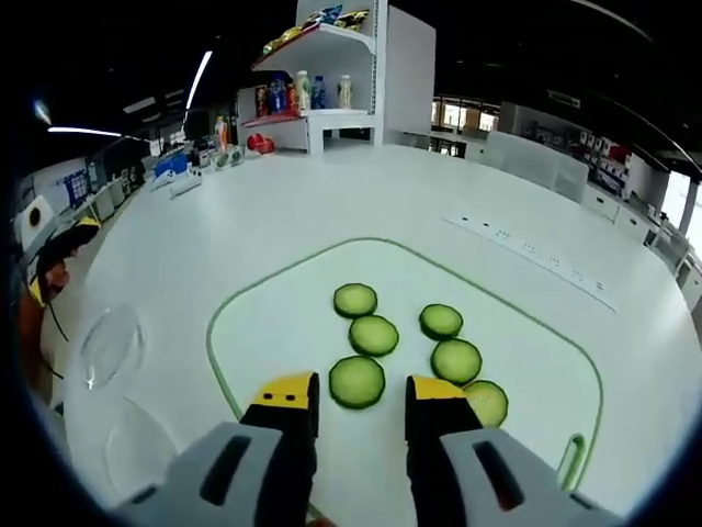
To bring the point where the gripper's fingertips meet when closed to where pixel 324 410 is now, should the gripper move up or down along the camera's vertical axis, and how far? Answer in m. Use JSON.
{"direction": "down", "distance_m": 0.024}

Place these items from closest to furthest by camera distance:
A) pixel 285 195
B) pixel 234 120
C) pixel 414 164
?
pixel 285 195, pixel 414 164, pixel 234 120

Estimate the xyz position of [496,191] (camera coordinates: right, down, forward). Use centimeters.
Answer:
(30.8, -17.2, 46.3)

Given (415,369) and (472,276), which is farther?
(472,276)

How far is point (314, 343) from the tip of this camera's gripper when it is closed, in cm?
4.8

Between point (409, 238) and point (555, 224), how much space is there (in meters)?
0.340

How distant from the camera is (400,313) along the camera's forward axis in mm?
167

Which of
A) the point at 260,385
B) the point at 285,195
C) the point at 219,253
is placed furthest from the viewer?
the point at 285,195

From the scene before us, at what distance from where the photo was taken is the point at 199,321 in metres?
0.156

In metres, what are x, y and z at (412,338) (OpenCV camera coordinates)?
(0.032, 0.050, 0.148)

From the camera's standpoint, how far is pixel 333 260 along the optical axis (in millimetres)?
218

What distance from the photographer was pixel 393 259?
8.72 inches

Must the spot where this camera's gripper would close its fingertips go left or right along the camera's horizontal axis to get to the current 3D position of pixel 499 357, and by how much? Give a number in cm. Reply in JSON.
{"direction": "right", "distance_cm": 8.2}

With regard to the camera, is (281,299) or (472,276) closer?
(281,299)

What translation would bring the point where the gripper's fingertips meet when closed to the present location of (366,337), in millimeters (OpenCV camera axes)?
(-10, -8, 16)

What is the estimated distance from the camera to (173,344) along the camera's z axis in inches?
5.22

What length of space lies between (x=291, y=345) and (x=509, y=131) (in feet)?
21.329

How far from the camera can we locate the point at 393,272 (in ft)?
0.674

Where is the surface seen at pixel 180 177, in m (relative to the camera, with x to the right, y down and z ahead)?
(-0.811, -0.383, 0.719)

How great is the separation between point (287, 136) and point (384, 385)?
0.948 meters

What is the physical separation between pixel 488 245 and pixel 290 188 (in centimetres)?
36.3

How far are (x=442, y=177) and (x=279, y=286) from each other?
479 millimetres

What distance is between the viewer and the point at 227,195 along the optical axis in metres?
0.409

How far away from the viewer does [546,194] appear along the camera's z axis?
0.525 metres

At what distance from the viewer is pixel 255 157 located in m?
0.798

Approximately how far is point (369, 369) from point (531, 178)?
91.1 cm

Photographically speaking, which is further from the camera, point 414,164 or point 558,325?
point 414,164
